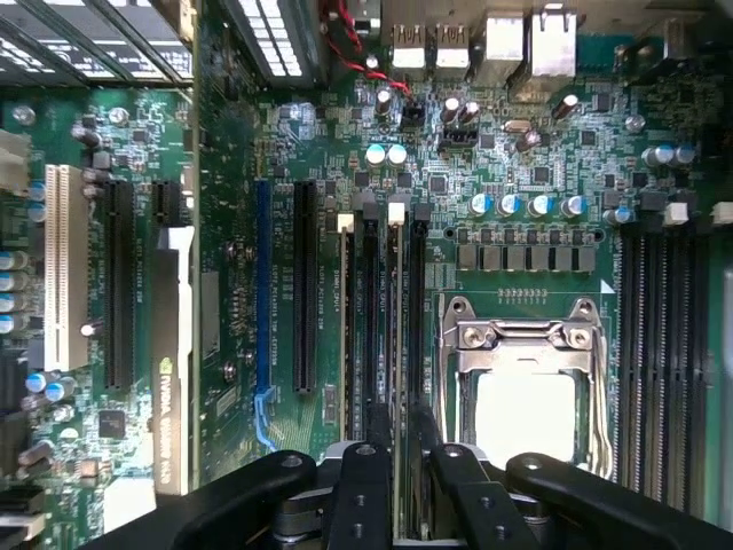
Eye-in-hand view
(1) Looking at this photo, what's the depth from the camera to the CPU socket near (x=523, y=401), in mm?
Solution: 193
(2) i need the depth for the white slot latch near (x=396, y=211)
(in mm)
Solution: 180
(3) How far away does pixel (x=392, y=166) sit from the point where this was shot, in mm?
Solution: 198
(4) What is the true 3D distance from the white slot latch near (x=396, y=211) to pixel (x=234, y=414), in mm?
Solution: 98
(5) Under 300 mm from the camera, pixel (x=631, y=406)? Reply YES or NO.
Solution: YES
